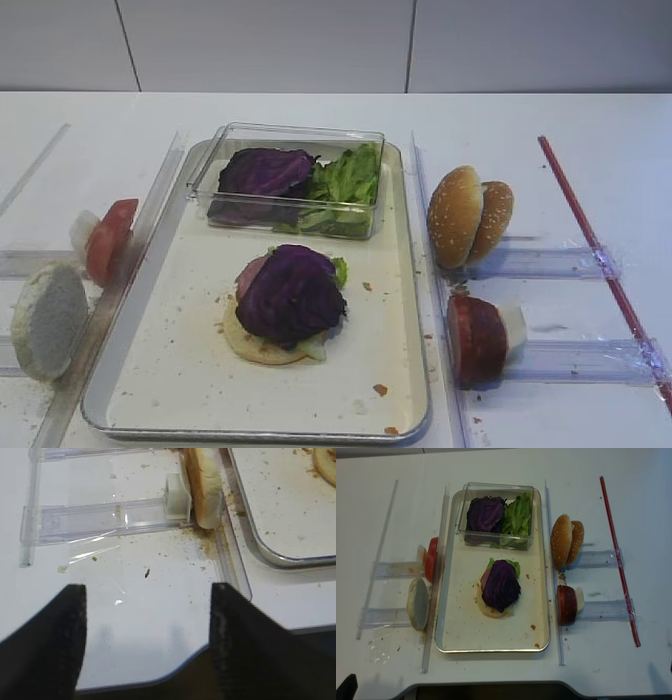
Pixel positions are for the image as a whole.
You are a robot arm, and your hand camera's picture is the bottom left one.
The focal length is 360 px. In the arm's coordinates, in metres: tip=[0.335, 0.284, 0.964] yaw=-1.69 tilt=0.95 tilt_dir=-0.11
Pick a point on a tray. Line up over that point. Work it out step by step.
Tray: at (277, 559)
Where the gripper would land: (149, 690)
Gap right in the image ≈ 0.105 m
Gap up in the image ≈ 0.094 m
Image right, in the arm's axes = (cos(yaw), sin(yaw)) = (cos(-1.69), sin(-1.69)) = (-0.119, -0.993)
Image up, in the arm's axes = (-sin(yaw), cos(yaw)) = (0.993, -0.119)
Move = gap right × image right + gap up × image up = 0.105 × (-0.119, -0.993) + 0.094 × (0.993, -0.119) = (0.081, -0.115) m
Goal = tip + move = (0.335, 0.284) + (0.081, -0.115) = (0.416, 0.169) m
Distance to move = √(0.081² + (-0.115)²) = 0.141 m
Lined up to begin with (within 0.02 m)? 0.141 ≥ 0.02, so no
